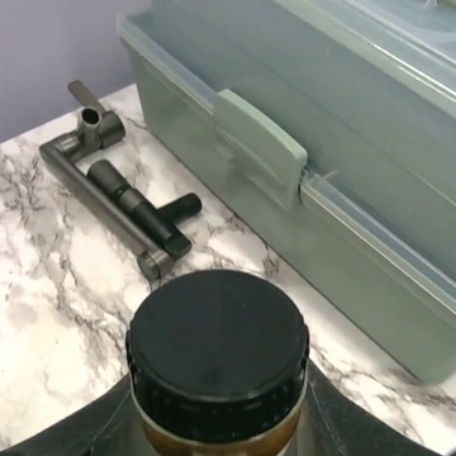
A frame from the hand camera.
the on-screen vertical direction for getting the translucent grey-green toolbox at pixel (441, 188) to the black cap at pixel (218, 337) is down
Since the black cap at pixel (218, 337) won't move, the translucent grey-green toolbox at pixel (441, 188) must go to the left in the image to meet it.
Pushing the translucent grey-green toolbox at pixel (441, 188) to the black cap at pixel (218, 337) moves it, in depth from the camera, closer
